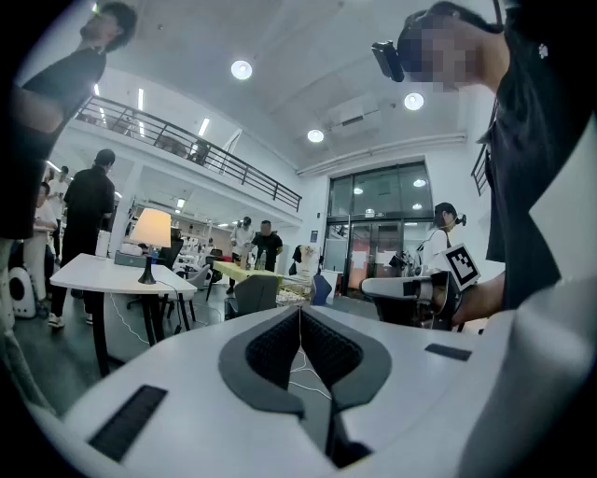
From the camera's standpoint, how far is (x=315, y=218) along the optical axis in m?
5.126

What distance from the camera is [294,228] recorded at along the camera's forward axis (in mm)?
5649

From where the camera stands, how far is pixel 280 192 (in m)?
4.997

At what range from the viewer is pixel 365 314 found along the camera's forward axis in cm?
260.1

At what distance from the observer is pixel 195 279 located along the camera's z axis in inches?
45.93

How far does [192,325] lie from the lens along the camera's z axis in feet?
4.203

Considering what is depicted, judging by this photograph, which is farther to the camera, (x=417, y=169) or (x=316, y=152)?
(x=316, y=152)

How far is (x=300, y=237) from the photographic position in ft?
17.590

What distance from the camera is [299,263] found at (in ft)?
16.449

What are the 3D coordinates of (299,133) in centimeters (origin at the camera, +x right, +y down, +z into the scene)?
(6.5, -360.9, 422.8)

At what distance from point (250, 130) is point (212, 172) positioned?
214.8 cm

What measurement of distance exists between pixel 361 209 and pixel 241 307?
448.7 centimetres

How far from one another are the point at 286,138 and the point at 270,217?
2.997 metres

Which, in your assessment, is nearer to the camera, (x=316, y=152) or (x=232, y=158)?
(x=232, y=158)

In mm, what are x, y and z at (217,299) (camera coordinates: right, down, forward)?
(-1497, 1137, 2318)

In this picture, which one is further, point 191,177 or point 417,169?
point 417,169

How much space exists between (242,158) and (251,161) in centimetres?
30.2
